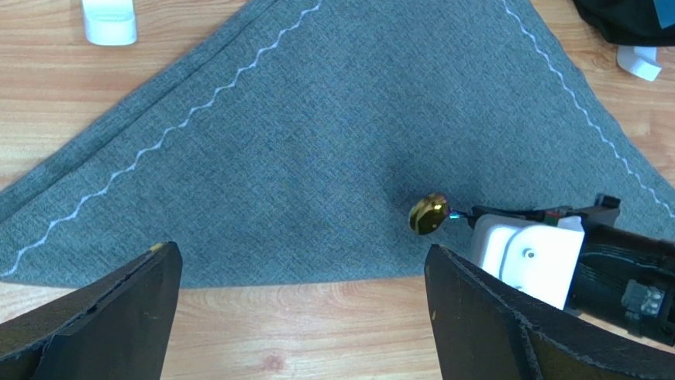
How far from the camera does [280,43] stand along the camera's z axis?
1.195ft

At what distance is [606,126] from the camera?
19.93 inches

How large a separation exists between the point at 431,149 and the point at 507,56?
11.8cm

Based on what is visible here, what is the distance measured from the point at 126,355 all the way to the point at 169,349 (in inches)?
9.75

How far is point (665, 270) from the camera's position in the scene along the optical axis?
0.283 metres

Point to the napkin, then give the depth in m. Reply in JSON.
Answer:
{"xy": [325, 119], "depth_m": 0.378}

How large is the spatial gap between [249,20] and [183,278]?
0.186m

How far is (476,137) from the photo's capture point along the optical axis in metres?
0.439

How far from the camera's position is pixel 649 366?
0.221 ft

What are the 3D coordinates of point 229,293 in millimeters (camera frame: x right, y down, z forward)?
(-76, 72, 346)

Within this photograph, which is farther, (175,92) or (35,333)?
(175,92)

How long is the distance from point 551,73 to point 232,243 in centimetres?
33.1

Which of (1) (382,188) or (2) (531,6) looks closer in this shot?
(1) (382,188)

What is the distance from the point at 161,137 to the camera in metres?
0.328

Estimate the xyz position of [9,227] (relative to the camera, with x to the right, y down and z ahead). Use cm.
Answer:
(-19.5, 2.2, 28.4)

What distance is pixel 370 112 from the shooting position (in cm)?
39.5

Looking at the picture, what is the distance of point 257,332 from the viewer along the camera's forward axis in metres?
0.354

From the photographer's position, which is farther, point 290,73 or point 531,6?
point 531,6
